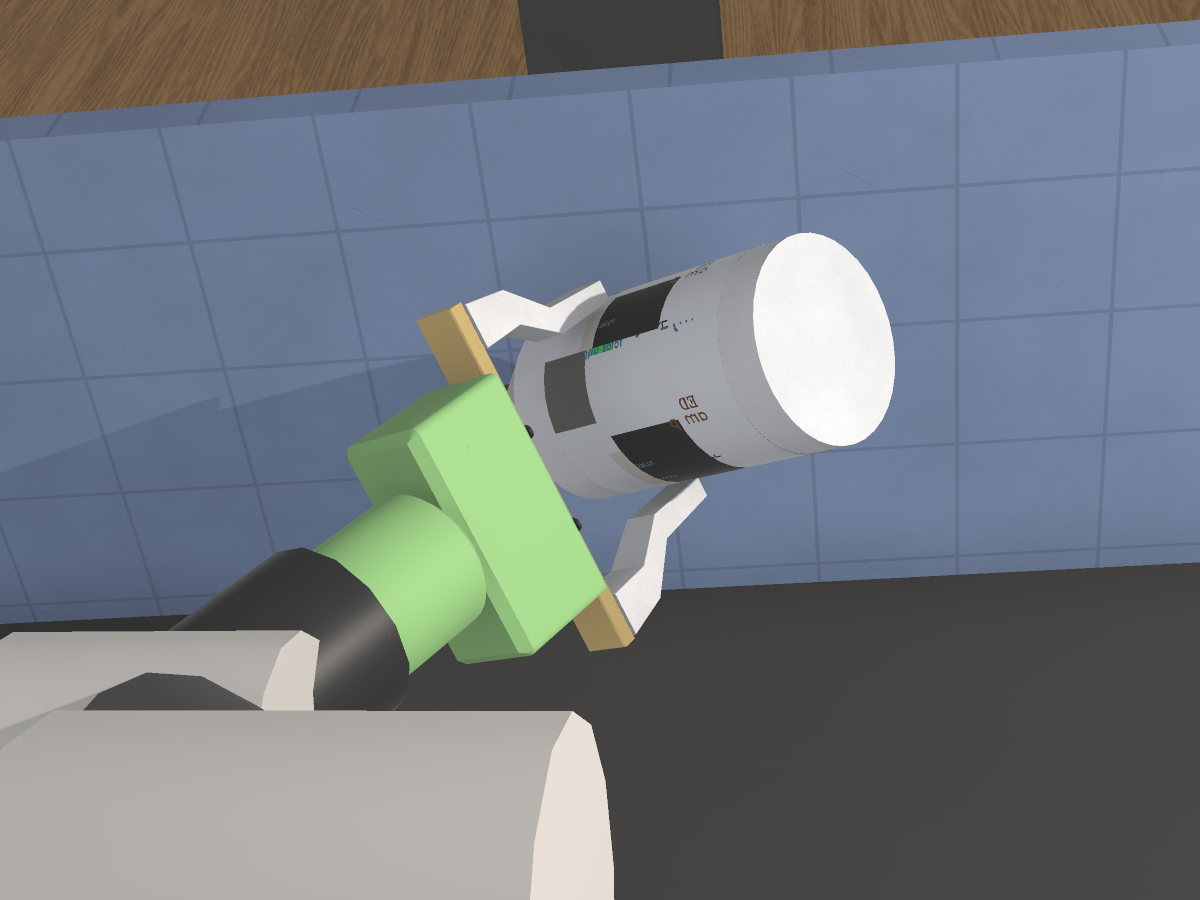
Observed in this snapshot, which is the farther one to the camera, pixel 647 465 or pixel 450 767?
pixel 647 465

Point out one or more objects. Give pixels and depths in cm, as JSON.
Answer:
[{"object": "bottle", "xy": [711, 371], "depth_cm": 57.8}]

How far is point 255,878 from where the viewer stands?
0.245 metres

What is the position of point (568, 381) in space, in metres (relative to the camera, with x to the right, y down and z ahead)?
(-0.011, -0.023, 0.625)

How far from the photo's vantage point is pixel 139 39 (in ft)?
10.793

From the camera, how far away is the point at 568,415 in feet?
2.056

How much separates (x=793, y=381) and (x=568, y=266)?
0.145 meters

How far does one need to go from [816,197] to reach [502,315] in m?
0.141

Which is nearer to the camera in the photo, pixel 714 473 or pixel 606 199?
pixel 714 473

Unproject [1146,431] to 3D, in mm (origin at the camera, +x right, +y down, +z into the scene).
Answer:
(212, -7, 719)

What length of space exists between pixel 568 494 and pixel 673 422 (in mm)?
161

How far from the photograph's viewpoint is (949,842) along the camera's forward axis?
0.649m

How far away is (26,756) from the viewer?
10.47 inches

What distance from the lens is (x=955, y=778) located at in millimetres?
673

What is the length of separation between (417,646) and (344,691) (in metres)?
0.035

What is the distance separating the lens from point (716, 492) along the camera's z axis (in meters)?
0.747

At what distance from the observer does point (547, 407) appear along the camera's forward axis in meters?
0.633
